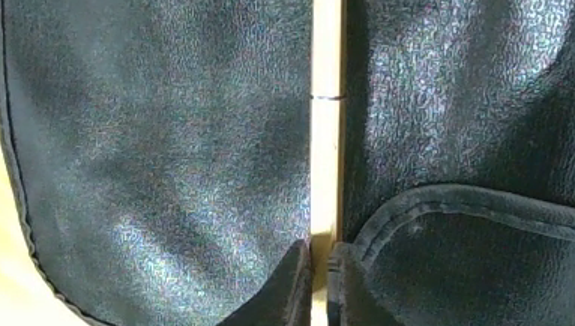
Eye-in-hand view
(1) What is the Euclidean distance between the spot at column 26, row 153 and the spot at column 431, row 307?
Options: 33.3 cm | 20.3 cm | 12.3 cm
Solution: 12.3 cm
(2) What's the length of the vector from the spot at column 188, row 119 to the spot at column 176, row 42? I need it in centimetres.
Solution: 1.9 cm
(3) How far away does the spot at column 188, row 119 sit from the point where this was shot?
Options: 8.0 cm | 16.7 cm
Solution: 16.7 cm
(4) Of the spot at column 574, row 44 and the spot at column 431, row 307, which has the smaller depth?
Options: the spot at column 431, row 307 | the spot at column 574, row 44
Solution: the spot at column 574, row 44
